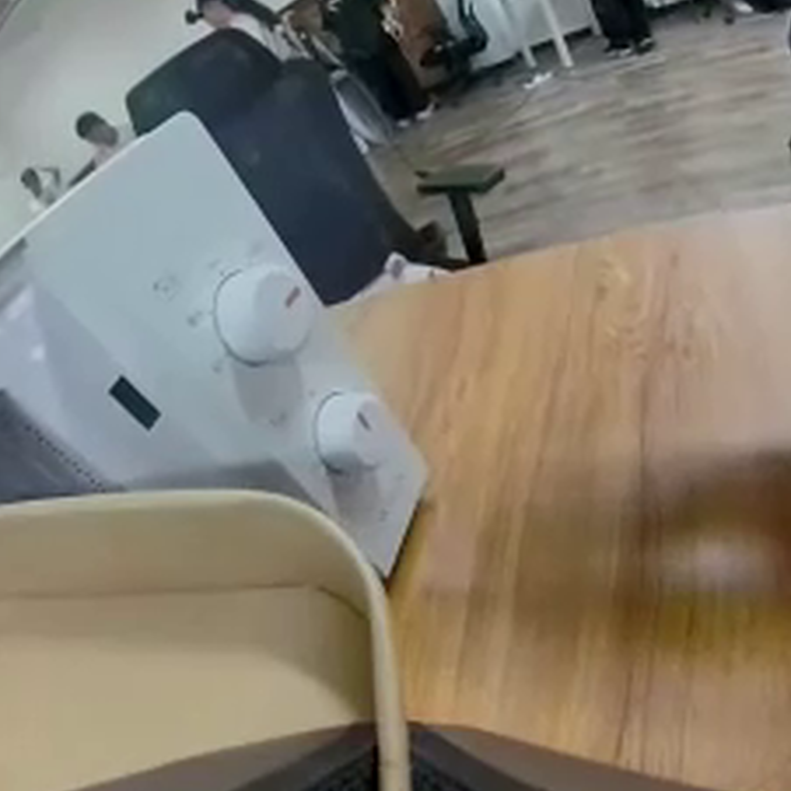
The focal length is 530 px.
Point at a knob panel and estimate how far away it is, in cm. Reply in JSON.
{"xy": [243, 334], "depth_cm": 20.1}
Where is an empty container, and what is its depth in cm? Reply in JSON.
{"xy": [89, 705], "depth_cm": 12.8}
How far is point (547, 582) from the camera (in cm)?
26.9
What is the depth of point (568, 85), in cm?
298.4
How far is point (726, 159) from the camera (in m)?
1.718
